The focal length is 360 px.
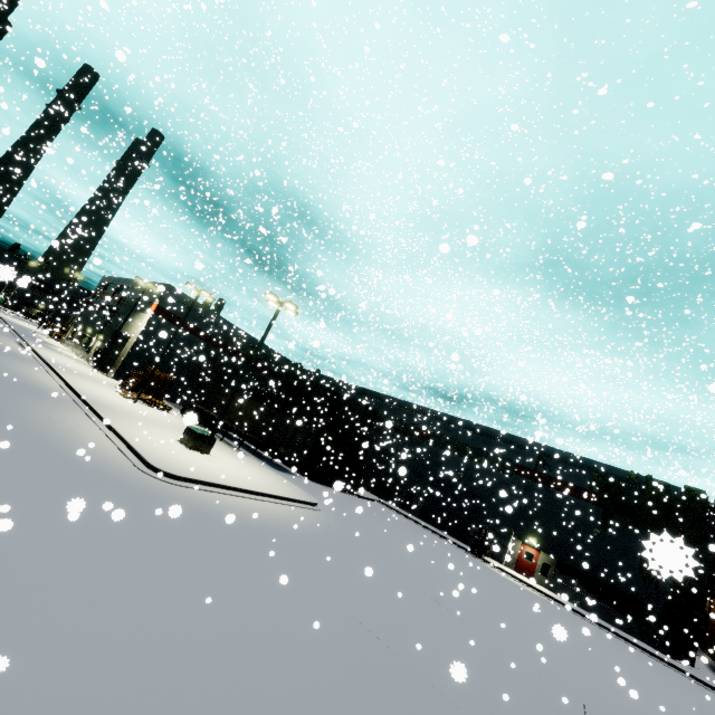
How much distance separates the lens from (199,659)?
19.3ft

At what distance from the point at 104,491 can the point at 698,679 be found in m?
32.8

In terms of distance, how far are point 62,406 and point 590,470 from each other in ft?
120

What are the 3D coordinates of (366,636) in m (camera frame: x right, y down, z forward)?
(0.24, 7.08, 9.09)

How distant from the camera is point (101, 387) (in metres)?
26.9

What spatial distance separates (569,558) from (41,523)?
110 ft

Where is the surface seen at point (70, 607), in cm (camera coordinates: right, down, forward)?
(-462, 402, 576)

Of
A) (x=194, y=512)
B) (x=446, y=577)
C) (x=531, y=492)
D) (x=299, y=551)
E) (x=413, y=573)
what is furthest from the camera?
(x=531, y=492)

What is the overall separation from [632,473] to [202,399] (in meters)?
38.8

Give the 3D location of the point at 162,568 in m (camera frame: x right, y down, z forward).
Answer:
(-4.35, 4.70, 7.98)

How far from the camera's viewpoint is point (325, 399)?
37312mm

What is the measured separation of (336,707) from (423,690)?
2.77 metres

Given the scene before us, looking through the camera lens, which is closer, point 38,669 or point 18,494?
point 38,669

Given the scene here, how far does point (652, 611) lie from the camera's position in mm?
24656

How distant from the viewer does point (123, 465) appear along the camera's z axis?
43.7 ft

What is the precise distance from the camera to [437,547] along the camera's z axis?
25875mm

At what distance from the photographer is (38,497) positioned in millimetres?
8516

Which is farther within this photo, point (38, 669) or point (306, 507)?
point (306, 507)

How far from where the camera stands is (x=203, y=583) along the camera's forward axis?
8.09m

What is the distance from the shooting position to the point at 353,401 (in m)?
35.4

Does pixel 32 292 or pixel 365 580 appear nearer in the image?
pixel 365 580

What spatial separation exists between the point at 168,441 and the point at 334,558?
439 inches

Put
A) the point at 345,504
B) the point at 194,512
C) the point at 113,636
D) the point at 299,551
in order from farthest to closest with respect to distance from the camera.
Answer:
the point at 345,504, the point at 299,551, the point at 194,512, the point at 113,636
